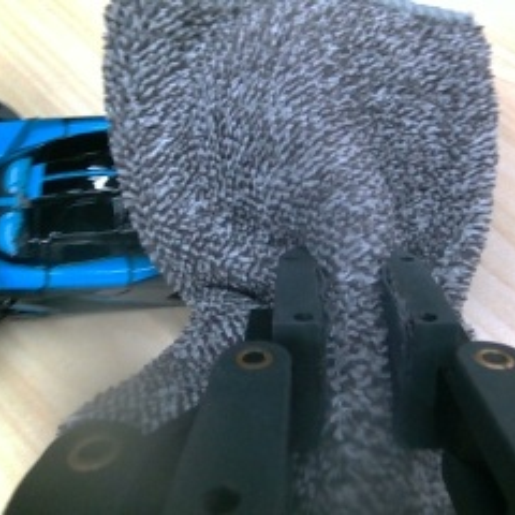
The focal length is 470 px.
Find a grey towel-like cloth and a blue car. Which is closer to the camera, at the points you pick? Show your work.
Grey towel-like cloth: at (303, 110), depth ≈ 9.8 cm
Blue car: at (9, 237), depth ≈ 14.2 cm
Depths: 9.8 < 14.2
Answer: grey towel-like cloth
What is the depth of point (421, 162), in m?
0.108
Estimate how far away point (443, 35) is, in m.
0.113
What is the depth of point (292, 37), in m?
0.101
